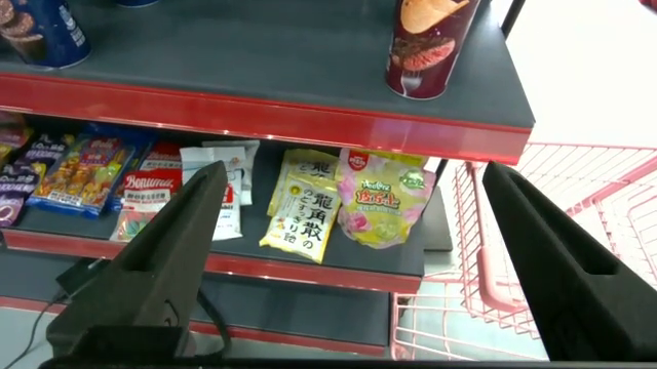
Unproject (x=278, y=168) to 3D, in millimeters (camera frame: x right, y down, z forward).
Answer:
(-109, -39, 790)

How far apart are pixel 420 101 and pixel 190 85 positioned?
0.756 feet

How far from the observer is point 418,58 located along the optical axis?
0.992ft

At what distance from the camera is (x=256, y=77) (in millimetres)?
346

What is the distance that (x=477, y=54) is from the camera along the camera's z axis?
1.273ft

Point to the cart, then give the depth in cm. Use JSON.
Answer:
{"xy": [491, 287], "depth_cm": 42.5}

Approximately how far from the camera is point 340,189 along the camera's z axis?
0.625 metres

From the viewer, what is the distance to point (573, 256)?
0.086 metres

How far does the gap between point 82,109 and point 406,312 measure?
0.979 meters

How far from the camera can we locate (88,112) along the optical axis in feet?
1.159

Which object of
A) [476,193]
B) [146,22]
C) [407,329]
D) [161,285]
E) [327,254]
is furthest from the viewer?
[407,329]

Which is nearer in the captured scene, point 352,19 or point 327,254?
point 352,19

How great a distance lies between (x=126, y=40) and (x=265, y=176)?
42.9cm

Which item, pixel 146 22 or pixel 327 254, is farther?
pixel 327 254

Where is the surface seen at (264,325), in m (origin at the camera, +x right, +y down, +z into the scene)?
(-0.175, 0.408, 0.969)

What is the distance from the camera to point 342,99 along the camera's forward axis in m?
0.328

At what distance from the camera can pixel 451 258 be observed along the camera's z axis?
1.175m

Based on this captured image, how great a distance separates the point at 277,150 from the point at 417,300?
657 millimetres
